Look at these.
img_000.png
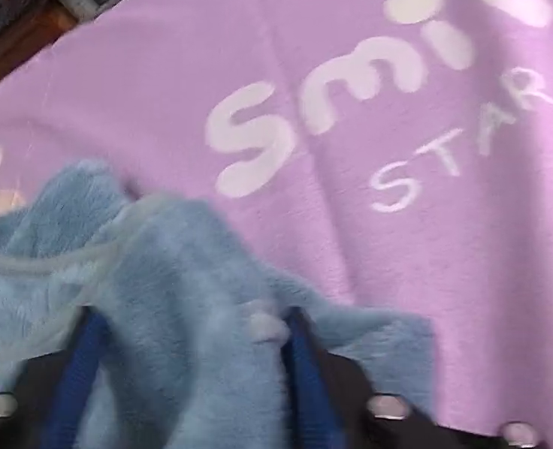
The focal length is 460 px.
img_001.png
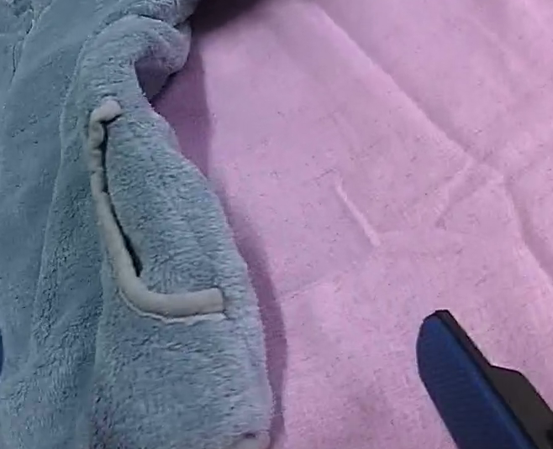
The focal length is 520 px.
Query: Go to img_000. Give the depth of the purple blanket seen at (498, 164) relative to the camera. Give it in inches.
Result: 5.9 in.
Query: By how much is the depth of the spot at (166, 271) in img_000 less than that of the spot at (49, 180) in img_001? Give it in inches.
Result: 3.8 in.
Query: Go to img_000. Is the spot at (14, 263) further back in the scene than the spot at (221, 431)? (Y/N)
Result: Y.
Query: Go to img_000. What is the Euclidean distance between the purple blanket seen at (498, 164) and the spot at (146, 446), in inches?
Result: 5.8 in.
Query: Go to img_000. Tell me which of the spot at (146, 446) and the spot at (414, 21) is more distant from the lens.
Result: The spot at (414, 21).
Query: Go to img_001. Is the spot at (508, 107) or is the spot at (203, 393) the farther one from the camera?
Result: The spot at (508, 107).
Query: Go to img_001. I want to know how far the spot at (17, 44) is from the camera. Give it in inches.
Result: 13.6 in.
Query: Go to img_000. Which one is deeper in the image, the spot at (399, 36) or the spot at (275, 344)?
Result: The spot at (399, 36).
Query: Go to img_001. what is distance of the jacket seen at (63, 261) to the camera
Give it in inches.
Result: 6.6 in.
